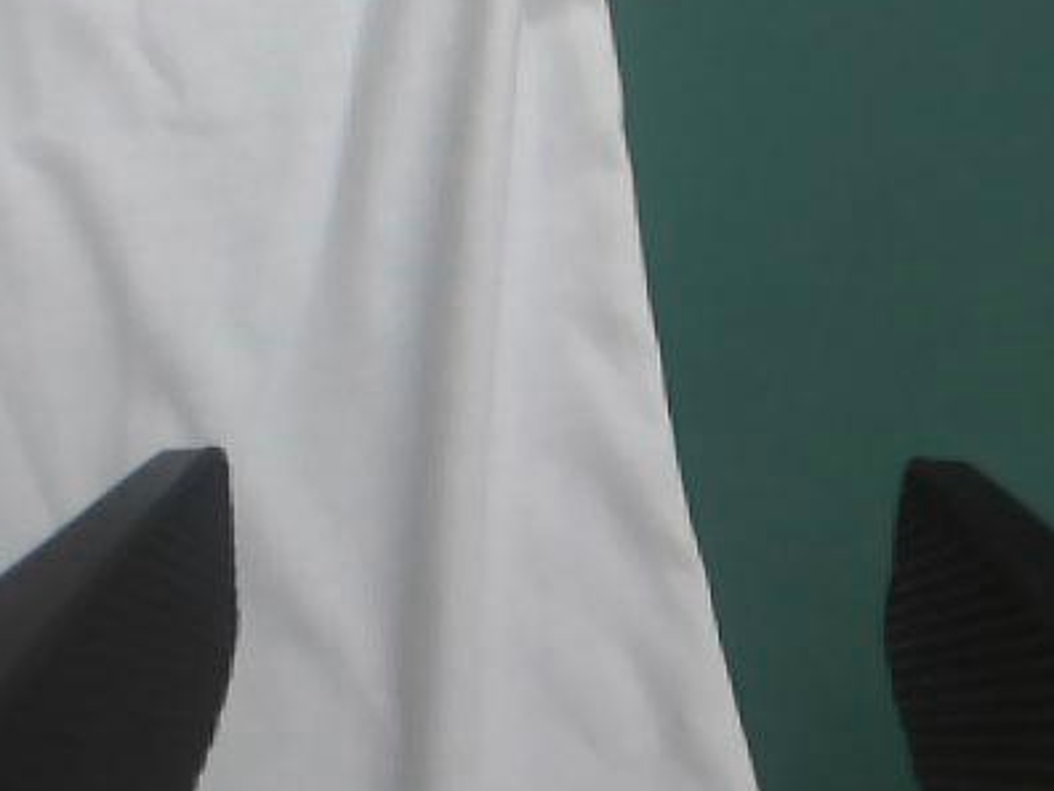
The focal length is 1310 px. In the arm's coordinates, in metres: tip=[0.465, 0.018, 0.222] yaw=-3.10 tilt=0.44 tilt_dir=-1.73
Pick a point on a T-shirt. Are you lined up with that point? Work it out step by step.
T-shirt: pixel (161, 70)
Spot straight below the gripper: (492, 414)
Error right in the image ≈ -0.062 m
Error up in the image ≈ 0.063 m
Image right, in the arm's axes = (cos(yaw), sin(yaw)) = (cos(-3.10), sin(-3.10)) = (-0.999, -0.042)
Image up, in the arm's axes = (-sin(yaw), cos(yaw)) = (0.042, -0.999)
Move = error right × image right + error up × image up = -0.062 × (-0.999, -0.042) + 0.063 × (0.042, -0.999) = (0.065, -0.060) m
Goal = tip + move = (0.465, 0.018) + (0.065, -0.060) = (0.530, -0.042) m
Distance to move = √(0.065² + (-0.060)²) = 0.088 m
Lined up (within 0.02 m)? 0.088 ≥ 0.02, so no
